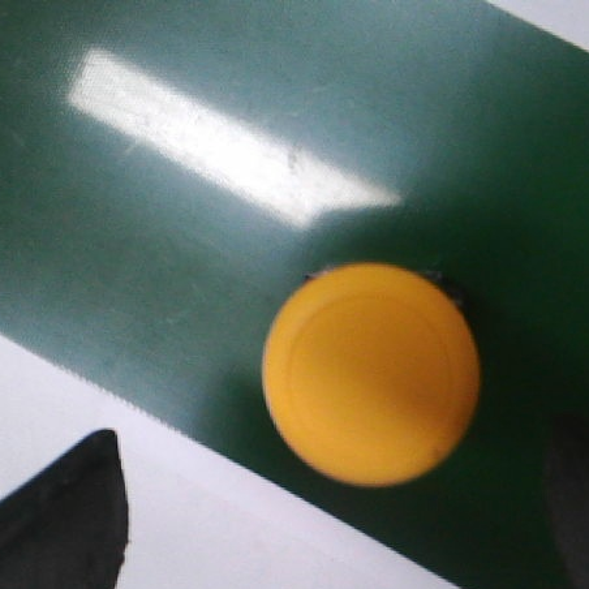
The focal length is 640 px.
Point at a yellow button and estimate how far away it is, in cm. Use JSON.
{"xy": [373, 377], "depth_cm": 11.9}
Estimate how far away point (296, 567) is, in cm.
26.4
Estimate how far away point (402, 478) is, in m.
0.121
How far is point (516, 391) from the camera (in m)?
0.182
